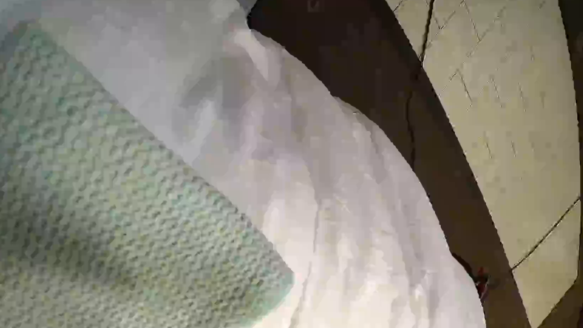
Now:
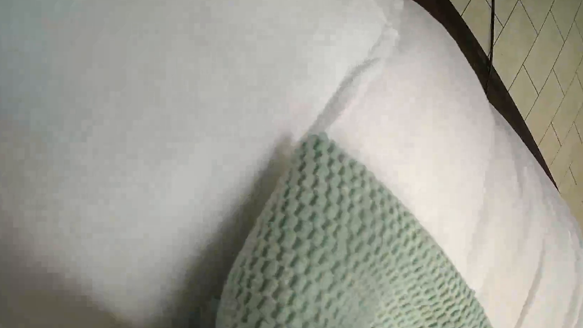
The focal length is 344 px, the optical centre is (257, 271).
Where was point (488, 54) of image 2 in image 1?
[419, 54]
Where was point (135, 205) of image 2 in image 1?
out of view
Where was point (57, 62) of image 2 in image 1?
out of view
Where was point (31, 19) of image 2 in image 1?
out of view
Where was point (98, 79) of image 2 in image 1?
out of view
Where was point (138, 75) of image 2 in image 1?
out of view
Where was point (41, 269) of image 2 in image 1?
out of view
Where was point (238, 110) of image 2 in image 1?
out of view
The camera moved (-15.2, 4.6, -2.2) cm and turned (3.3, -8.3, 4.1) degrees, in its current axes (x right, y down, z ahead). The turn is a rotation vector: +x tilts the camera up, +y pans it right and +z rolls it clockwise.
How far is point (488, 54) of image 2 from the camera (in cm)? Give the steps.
Match in image 1: (419, 54)
Lens distortion: too large to triangulate
Depth by eye ~ 98.1 cm
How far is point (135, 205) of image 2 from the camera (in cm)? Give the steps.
Match in image 1: out of view, so can't triangulate
Depth by eye ~ 9.8 cm
